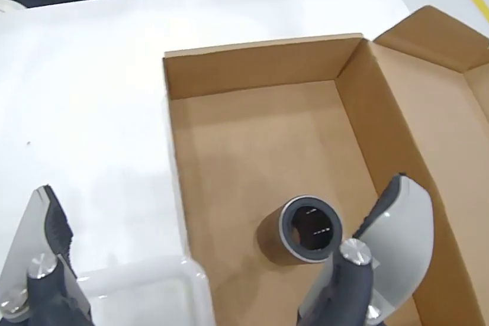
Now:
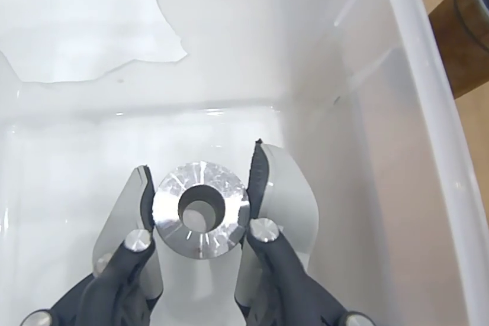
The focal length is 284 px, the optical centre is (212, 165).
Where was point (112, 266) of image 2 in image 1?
on the gripper
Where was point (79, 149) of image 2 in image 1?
out of view
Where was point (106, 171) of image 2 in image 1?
out of view
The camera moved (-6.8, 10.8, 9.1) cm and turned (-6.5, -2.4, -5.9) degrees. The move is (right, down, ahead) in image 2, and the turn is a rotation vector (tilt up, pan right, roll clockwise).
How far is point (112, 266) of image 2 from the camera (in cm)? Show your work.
Same point in image 1: it moves with the camera, so can't triangulate
Estimated depth ≈ 8.0 cm
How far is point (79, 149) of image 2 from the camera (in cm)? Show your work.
Same point in image 1: out of view, so can't triangulate
Estimated depth ≈ 16.9 cm
